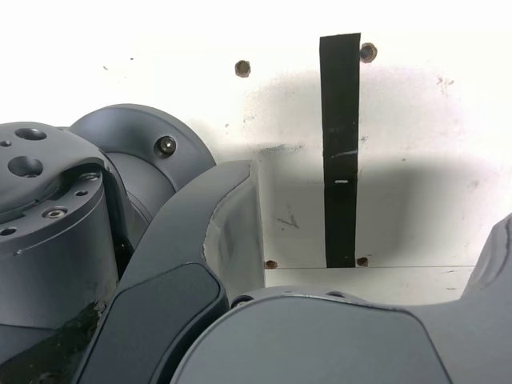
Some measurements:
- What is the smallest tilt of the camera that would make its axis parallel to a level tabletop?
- About 61 degrees
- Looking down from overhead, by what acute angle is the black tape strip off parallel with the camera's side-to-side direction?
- About 83 degrees
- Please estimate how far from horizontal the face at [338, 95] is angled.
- About 0 degrees
